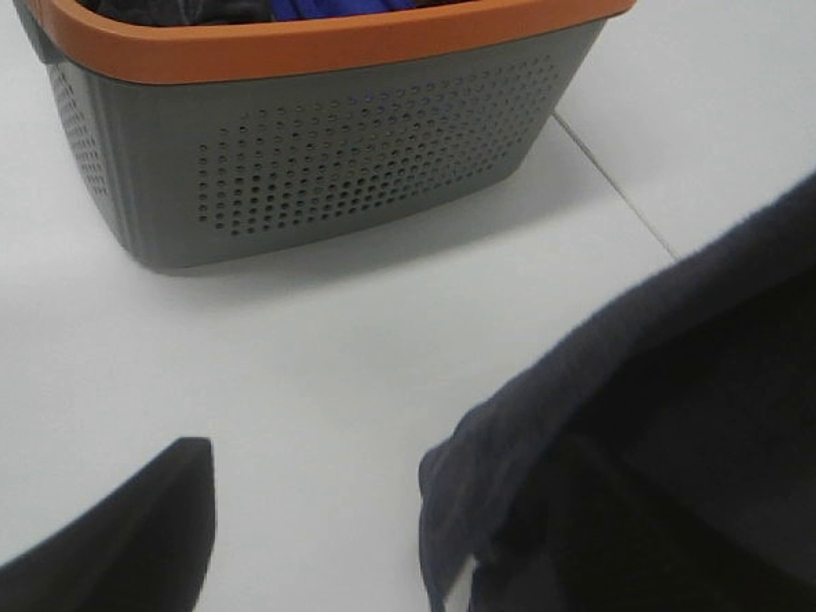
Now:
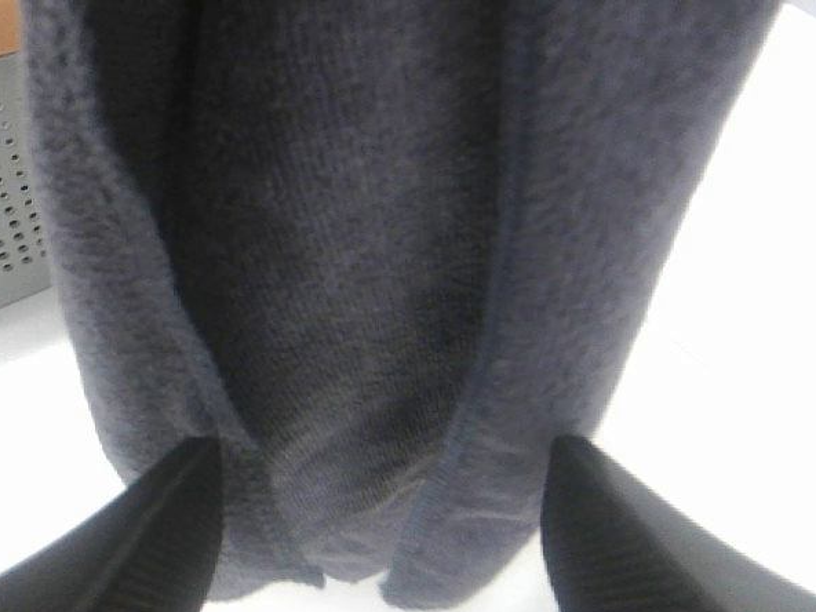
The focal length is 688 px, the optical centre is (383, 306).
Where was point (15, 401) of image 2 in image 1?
[237, 333]
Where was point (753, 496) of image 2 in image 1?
out of view
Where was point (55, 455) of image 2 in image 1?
[262, 386]
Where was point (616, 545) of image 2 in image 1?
on the gripper
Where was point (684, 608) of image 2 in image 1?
on the gripper
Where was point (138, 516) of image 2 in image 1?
on the gripper
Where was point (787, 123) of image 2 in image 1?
out of view
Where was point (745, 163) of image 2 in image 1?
out of view
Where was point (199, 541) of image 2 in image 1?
on the gripper
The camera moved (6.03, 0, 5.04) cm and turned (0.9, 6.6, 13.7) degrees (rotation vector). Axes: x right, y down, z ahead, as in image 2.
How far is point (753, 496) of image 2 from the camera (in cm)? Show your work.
Same point in image 1: out of view, so can't triangulate
Depth by eye ≈ 41.6 cm
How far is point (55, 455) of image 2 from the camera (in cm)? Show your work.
Same point in image 1: (262, 386)
Lens distortion: small
With the camera's turn undone = (262, 386) rotated by (-0.9, -6.6, -13.7) degrees = (203, 436)
Disparity in x = 203 − 55 = 148 px
Pixels from centre = 203 − 383 = -180 px
Depth = (focal length × move right − pixels from centre × move ahead) ÷ disparity = (688 × 6.03 − (-180) × 5.04) ÷ 148 = (4148.64 − (-907.2)) ÷ 148 = 5055.84 ÷ 148 = 34.2 cm
